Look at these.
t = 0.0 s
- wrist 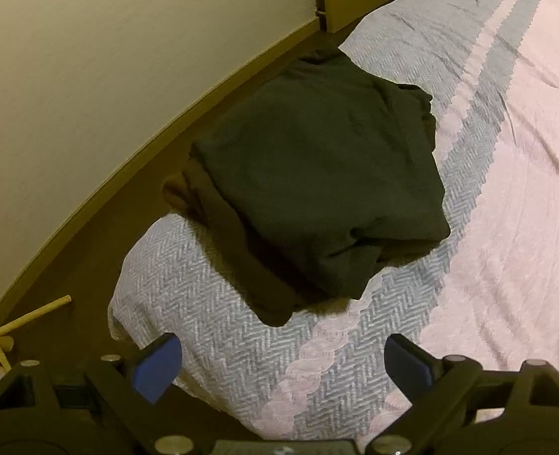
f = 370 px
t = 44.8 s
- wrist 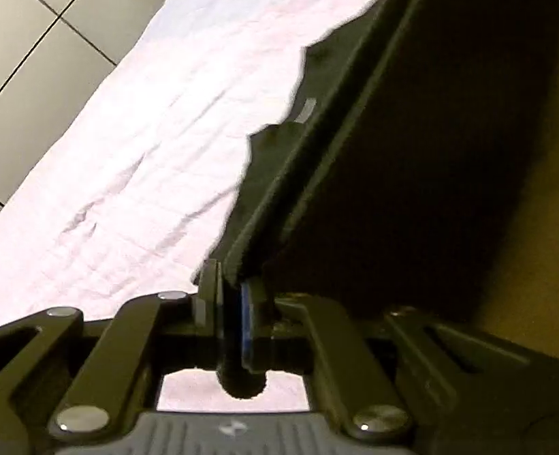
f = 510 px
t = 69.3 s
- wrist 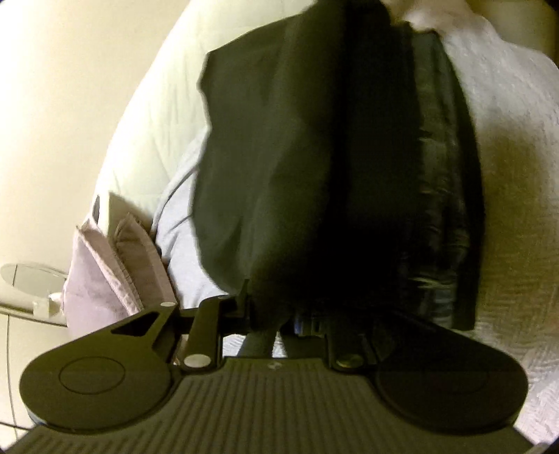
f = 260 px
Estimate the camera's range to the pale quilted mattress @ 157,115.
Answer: Roughly 41.3 cm.
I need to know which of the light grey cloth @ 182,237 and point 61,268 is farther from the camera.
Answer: Point 61,268, I'd say.
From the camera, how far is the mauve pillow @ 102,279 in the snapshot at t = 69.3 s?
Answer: About 42.0 cm from the camera.
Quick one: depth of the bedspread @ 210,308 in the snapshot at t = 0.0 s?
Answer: Estimated at 40.0 cm.
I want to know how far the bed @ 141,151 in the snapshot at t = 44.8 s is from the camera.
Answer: I'd say 91.4 cm.
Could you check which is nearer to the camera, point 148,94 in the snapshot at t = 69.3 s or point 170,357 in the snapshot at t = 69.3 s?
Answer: Point 170,357 in the snapshot at t = 69.3 s is nearer.
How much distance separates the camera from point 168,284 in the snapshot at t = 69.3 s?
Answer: That's 52.2 cm.
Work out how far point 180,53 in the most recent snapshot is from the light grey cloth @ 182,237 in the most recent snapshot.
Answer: The distance is about 34.1 cm.
